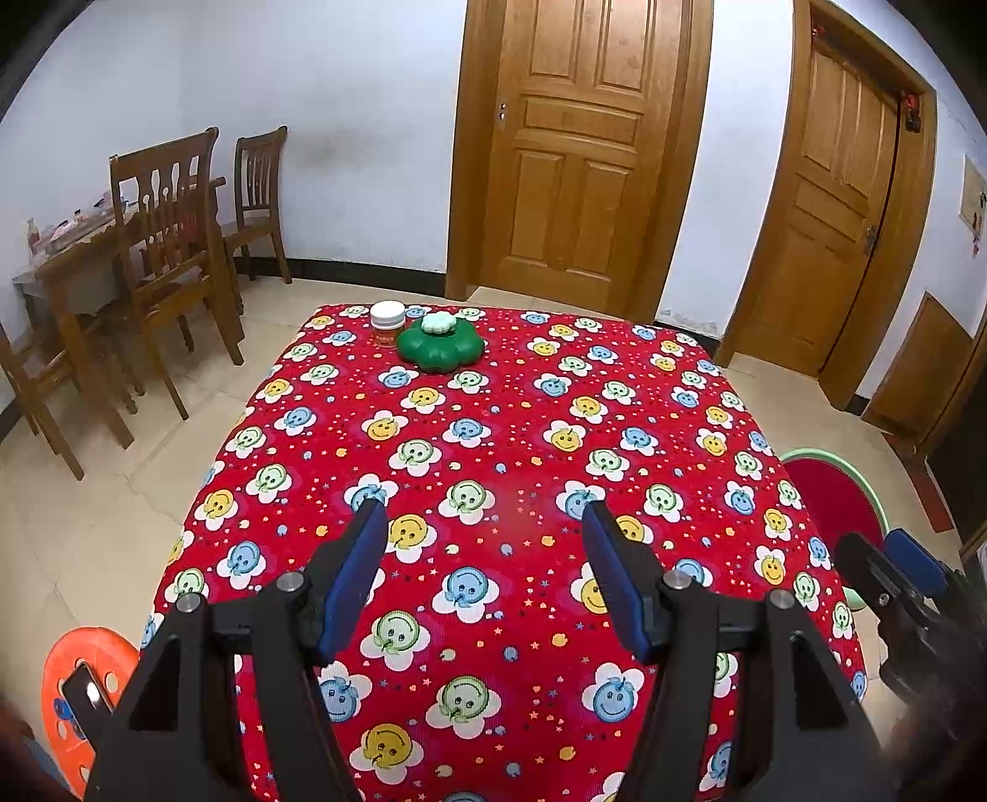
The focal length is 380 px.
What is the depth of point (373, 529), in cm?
10.3
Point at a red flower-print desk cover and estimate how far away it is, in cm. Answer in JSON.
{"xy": [485, 675], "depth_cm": 17.7}
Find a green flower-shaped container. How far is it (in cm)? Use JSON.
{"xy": [454, 349], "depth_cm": 39.5}
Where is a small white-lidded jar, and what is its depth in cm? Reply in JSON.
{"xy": [385, 313], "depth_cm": 40.5}
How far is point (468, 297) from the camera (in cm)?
183.0
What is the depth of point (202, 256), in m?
0.941
